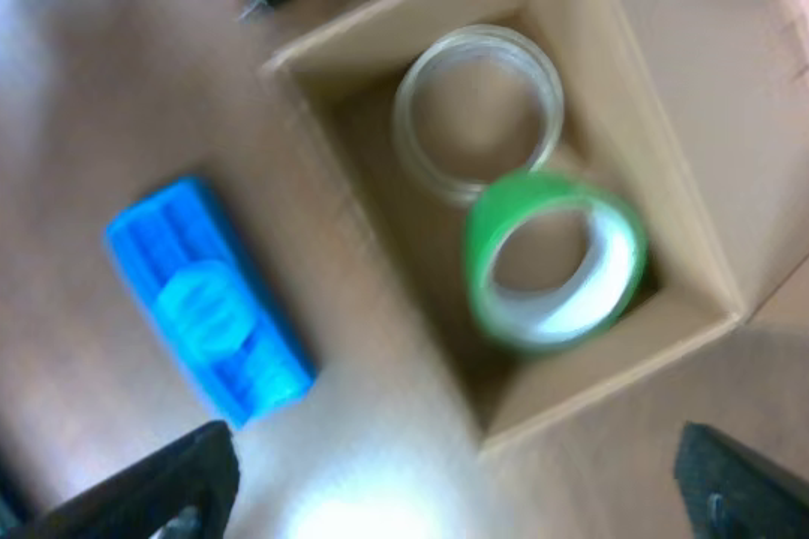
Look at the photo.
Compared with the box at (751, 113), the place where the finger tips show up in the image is lower.
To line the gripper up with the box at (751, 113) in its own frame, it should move 14.0 cm to the right and 4.2 cm up.
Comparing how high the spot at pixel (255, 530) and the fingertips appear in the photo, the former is lower.
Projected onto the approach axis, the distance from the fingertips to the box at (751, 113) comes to 17.5 cm.
